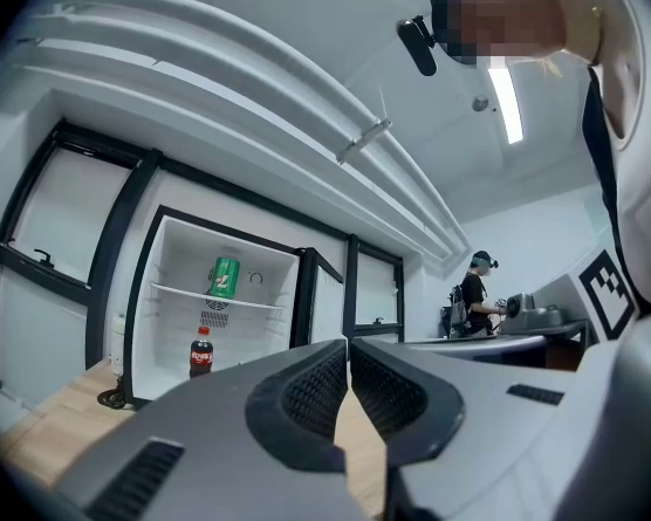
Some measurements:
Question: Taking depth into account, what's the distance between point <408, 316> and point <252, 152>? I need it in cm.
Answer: 215.7 cm

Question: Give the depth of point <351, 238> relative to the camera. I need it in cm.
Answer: 165.6 cm

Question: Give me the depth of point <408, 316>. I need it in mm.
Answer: 1903 mm

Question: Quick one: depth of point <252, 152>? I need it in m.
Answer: 0.904 m

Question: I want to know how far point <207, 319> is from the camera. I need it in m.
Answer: 0.522 m

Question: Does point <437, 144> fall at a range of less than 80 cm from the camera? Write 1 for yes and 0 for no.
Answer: 0

